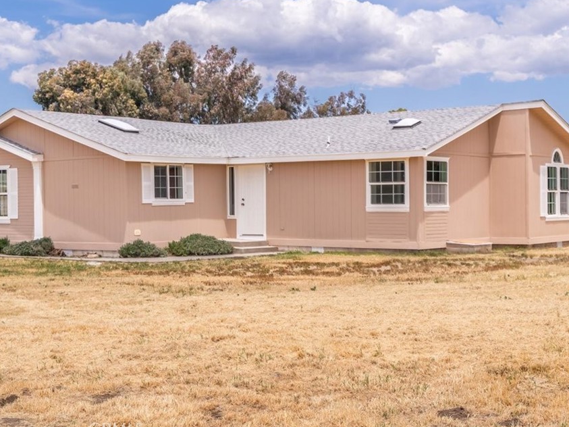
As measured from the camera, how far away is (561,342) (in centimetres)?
924

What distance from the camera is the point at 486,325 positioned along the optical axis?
1039 centimetres

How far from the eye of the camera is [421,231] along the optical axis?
72.0 ft

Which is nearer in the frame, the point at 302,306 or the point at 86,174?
the point at 302,306

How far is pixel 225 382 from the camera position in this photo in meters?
7.99

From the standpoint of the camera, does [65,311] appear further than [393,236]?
No

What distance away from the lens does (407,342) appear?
9574 millimetres

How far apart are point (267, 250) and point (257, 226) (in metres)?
1.12

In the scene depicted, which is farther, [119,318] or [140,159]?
[140,159]

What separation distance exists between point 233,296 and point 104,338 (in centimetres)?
372

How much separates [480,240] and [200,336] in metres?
15.6

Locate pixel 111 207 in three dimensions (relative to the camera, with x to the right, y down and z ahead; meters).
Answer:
(-4.83, -0.16, 22.25)

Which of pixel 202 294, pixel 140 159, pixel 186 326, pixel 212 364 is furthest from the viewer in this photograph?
pixel 140 159

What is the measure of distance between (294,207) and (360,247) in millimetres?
2400

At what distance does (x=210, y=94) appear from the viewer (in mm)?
53463

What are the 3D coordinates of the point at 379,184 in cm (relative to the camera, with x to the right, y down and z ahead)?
(264, -82, 2238)

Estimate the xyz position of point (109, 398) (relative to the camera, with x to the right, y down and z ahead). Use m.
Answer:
(-1.64, 1.74, 7.52)

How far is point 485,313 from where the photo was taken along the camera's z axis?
1125 cm

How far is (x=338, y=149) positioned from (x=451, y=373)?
1524cm

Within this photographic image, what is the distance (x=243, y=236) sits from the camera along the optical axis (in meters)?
24.7

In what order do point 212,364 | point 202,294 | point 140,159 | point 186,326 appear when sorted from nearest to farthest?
point 212,364, point 186,326, point 202,294, point 140,159

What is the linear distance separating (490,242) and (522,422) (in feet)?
59.1

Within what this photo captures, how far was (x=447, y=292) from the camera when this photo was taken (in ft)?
44.9
